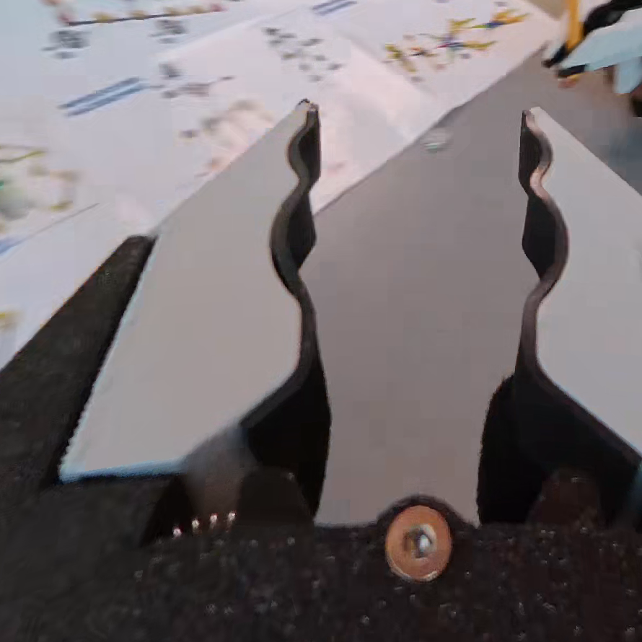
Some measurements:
1. please estimate depth for the grey table at pixel (411, 269)
In m, please. Round it. Answer in a sentence.
It's roughly 0.29 m from the lens.
2. Let me know whether the spot at (83, 234) is farther from the camera than 0.15 m. True or false?
true
3. Could you estimate how far the spot at (519, 27) is from the camera (m)? Round it. Tell me briefly.
Roughly 0.43 m from the viewpoint.
